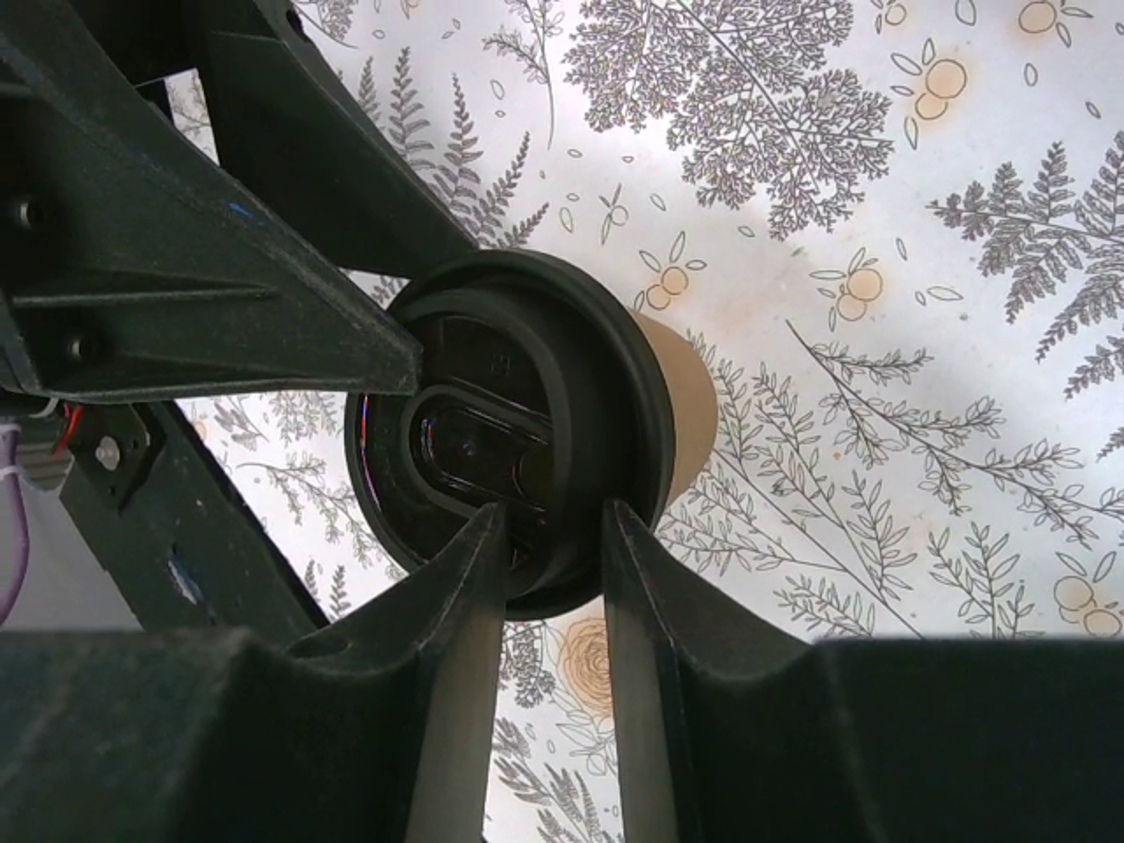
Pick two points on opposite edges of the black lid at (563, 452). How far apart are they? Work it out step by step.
Physical size ≈ 6.0 cm
Edges: (420, 383), (664, 501)
Apparent size = √((664 - 420)² + (501 - 383)²) = 271 px
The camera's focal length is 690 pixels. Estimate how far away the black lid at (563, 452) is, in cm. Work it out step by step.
Depth = focal length × physical size / apparent size = 690 × 6.0 / 271 = 15.3 cm
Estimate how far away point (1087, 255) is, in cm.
18.3
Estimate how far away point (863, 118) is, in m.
0.20
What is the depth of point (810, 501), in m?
0.22
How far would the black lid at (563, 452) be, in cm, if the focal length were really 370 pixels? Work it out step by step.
Depth = focal length × physical size / apparent size = 370 × 6.0 / 271 = 8.2 cm
